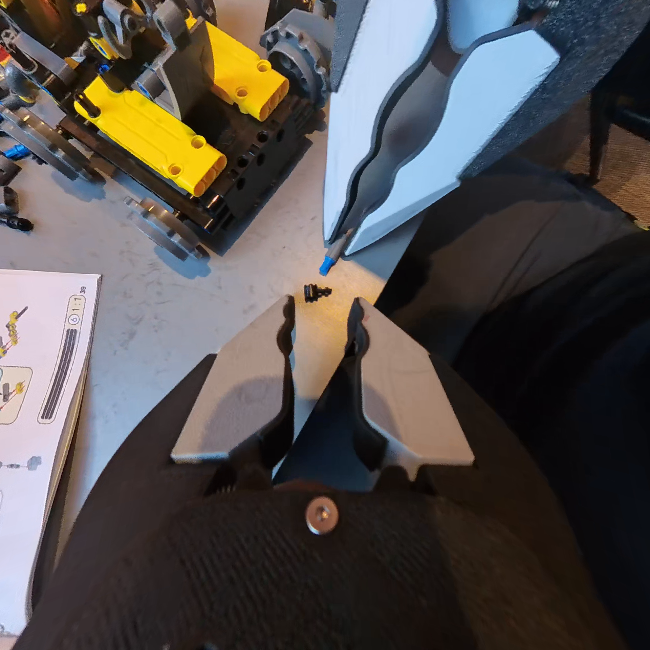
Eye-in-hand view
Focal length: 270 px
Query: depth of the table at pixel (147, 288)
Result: The camera sees the table at pixel (147, 288) at a depth of 15.7 centimeters.
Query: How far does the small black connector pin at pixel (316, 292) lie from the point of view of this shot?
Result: Measured from the camera, the small black connector pin at pixel (316, 292) is 15.4 centimeters away.
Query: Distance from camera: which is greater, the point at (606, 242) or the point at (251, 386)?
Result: Between the point at (606, 242) and the point at (251, 386), the greater distance from the camera belongs to the point at (606, 242).
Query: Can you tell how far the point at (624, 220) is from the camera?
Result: Relative to the camera, the point at (624, 220) sits at a depth of 25.8 centimeters.
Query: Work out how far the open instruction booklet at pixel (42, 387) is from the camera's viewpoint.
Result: The open instruction booklet at pixel (42, 387) lies at roughly 14.6 centimeters from the camera.
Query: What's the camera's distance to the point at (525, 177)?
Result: The estimated depth of the point at (525, 177) from the camera is 26.8 centimeters.
